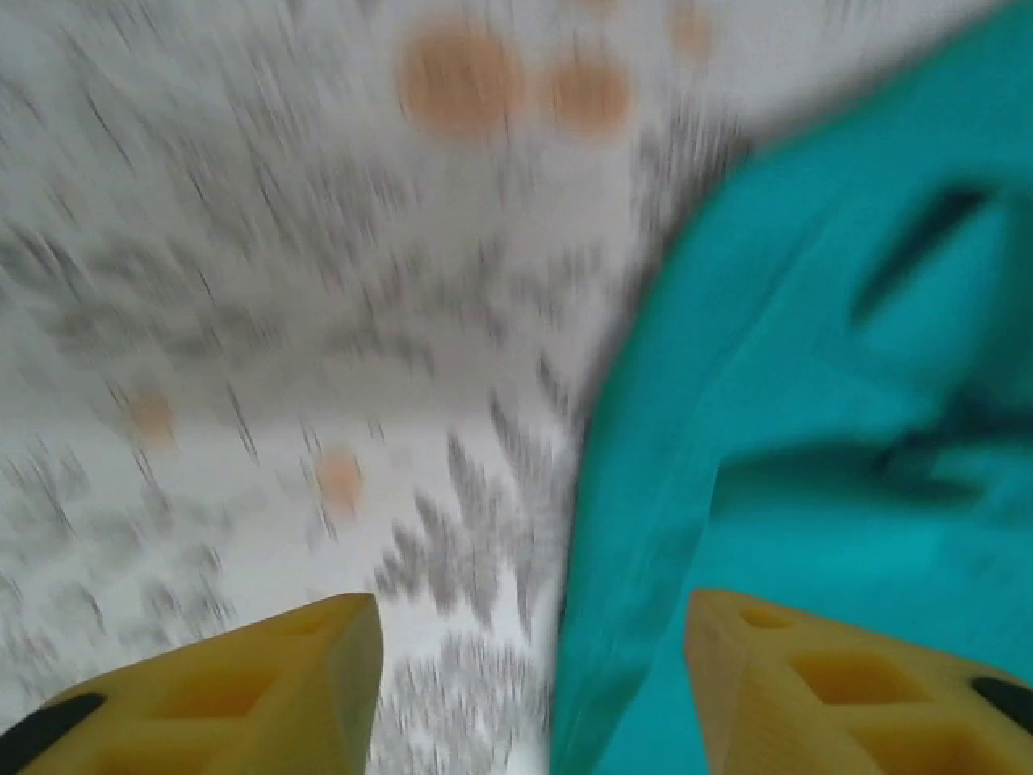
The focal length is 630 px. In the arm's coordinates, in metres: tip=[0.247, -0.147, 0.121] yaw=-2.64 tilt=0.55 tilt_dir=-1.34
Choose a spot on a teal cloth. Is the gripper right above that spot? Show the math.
Teal cloth: at (812, 431)
Spot straight below the gripper: (478, 523)
Error right in the picture ≈ 0.107 m
Error up in the picture ≈ 0.027 m
Picture right, in the arm's axes = (cos(yaw), sin(yaw)) = (cos(-2.64), sin(-2.64)) = (-0.877, -0.481)
Picture up, in the arm's axes = (-sin(yaw), cos(yaw)) = (0.481, -0.877)
Move = error right × picture right + error up × picture up = 0.107 × (-0.877, -0.481) + 0.027 × (0.481, -0.877) = (-0.081, -0.075) m
Goal = tip + move = (0.247, -0.147) + (-0.081, -0.075) = (0.166, -0.222) m
Length of the move = √((-0.081)² + (-0.075)²) = 0.110 m
Lined up (within 0.02 m)? 0.110 ≥ 0.02, so no
